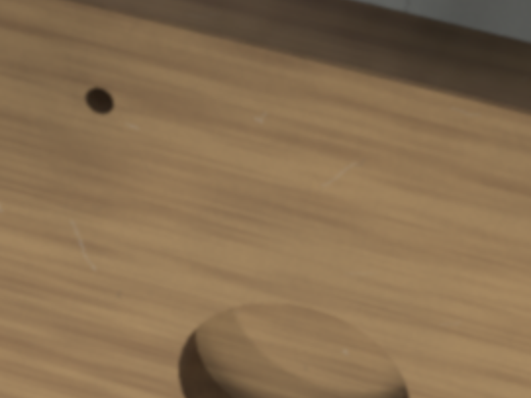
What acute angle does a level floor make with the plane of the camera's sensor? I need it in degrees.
Around 38 degrees

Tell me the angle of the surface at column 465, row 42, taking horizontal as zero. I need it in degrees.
Around 90 degrees

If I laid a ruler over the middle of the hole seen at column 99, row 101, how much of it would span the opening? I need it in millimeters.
Around 5 mm

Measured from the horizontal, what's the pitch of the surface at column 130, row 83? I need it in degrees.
Around 0 degrees

